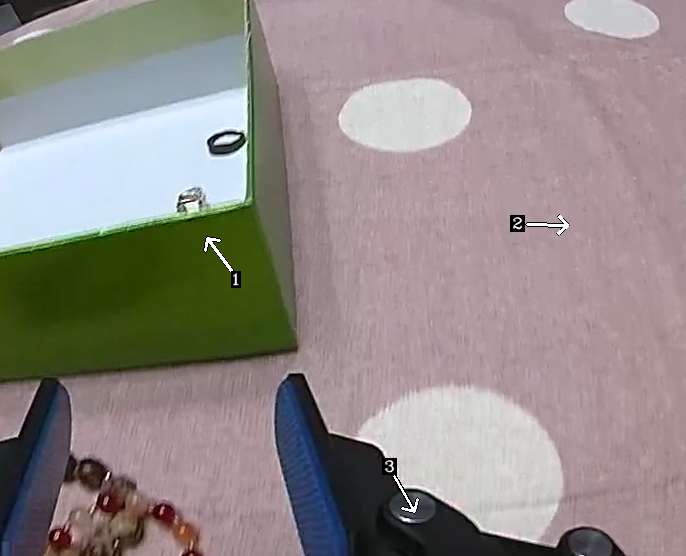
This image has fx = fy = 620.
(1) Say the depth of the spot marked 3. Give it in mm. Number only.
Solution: 82
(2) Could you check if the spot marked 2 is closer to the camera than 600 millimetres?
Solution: yes
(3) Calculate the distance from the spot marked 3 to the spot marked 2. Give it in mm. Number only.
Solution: 203
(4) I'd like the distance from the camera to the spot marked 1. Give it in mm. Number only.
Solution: 183
